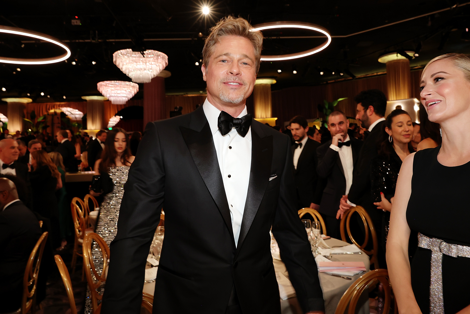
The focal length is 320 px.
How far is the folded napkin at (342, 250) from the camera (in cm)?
241.6
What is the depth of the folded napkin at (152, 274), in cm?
200.2
